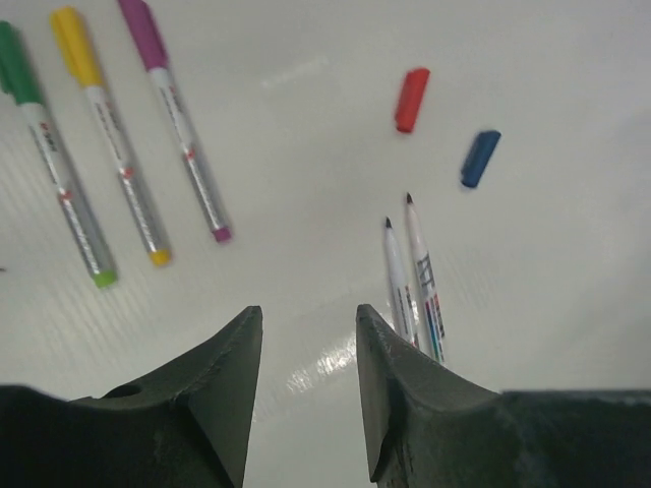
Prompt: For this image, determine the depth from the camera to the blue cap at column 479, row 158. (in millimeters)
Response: About 266 millimeters.

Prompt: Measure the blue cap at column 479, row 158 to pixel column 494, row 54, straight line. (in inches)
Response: About 3.1 inches.

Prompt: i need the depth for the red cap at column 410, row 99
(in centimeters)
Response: About 25.1 centimeters.

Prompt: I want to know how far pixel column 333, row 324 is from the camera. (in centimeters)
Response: About 25.0 centimeters.

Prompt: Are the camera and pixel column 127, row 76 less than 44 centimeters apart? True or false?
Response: True.

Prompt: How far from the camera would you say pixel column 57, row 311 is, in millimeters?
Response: About 209 millimeters.

